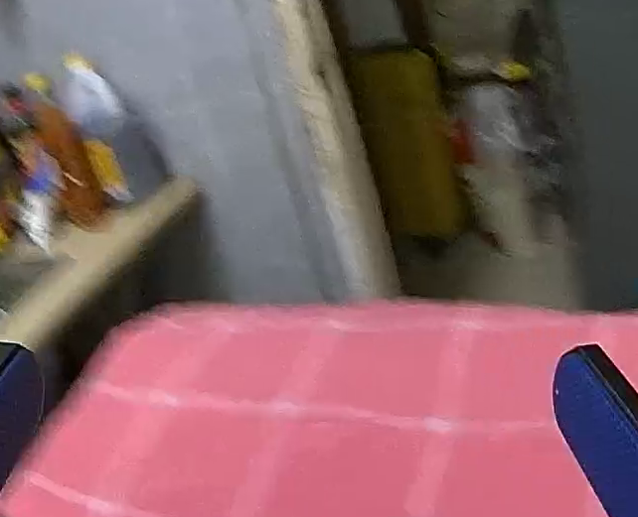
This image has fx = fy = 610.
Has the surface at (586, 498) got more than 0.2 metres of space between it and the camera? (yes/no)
yes

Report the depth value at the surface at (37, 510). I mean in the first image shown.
0.38 metres

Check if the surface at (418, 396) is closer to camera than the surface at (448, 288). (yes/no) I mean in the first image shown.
yes

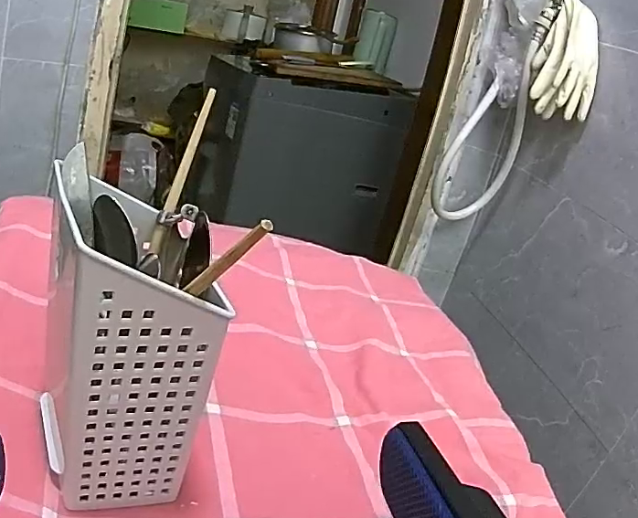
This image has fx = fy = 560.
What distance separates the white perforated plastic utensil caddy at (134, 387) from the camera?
0.24 metres

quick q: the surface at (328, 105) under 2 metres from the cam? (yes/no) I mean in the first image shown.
yes

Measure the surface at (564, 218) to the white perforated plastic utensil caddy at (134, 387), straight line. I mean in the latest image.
0.91 metres

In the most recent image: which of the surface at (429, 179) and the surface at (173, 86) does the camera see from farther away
the surface at (173, 86)

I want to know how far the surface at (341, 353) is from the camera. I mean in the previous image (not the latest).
0.45 metres

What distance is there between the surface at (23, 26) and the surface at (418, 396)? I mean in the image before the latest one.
0.90 metres

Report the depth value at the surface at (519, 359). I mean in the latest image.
1.02 metres

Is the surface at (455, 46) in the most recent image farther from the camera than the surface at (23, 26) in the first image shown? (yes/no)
yes

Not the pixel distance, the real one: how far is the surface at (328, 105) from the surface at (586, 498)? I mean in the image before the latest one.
0.66 metres

